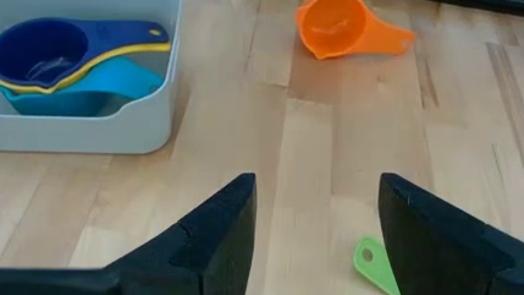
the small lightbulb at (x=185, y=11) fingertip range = no small lightbulb in view
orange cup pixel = (x=340, y=21)
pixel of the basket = (x=33, y=127)
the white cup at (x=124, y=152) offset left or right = white cup not found
